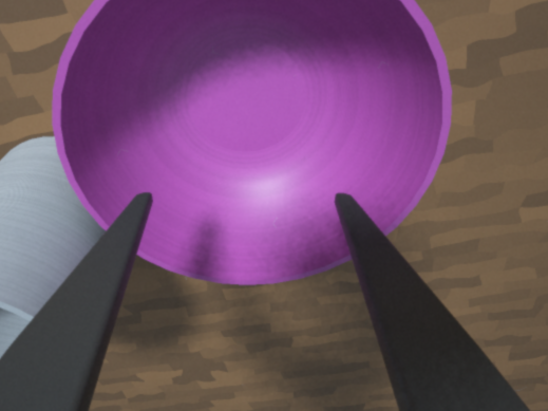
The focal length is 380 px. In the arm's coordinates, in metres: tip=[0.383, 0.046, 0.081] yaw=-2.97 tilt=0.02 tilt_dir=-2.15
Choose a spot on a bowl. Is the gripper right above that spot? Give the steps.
Bowl: at (251, 103)
Where the gripper would land: (240, 108)
Gap right in the picture: about 0.005 m
Gap up in the picture: about 0.002 m
Picture right, in the arm's axes = (cos(yaw), sin(yaw)) = (cos(-2.97), sin(-2.97)) = (-0.985, -0.171)
Picture up, in the arm's axes = (-sin(yaw), cos(yaw)) = (0.171, -0.985)
Move = gap right * picture right + gap up * picture up = 0.005 * (-0.985, -0.171) + 0.002 * (0.171, -0.985) = (-0.005, -0.003) m
Target = tip + move = (0.383, 0.046) + (-0.005, -0.003) = (0.378, 0.043) m
Distance to move = sqrt((-0.005)^2 + (-0.003)^2) = 0.006 m
Lined up (within 0.02 m)? 0.006 < 0.02, so yes
